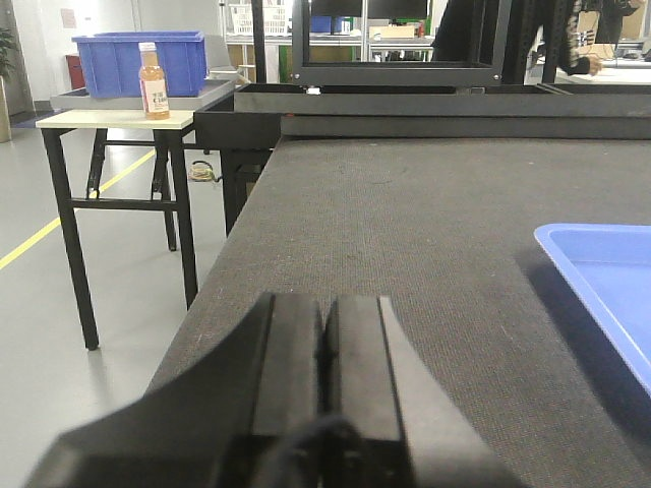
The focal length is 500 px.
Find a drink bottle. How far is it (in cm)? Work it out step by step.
Position in the image: (153, 81)
Opposite edges: (147, 44), (157, 119)
Size in pixels = √((157 - 147)² + (119 - 44)²) = 76 px
True size ≈ 16.7 cm
Distance = focal length · true size / size in pixels = 500 · 16.7 / 76 = 109.9 cm
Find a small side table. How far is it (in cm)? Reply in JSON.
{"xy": [111, 120], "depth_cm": 122.5}
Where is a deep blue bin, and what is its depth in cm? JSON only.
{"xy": [114, 69], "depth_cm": 128.4}
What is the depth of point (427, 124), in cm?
94.8
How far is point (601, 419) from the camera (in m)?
0.296
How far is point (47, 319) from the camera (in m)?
1.832
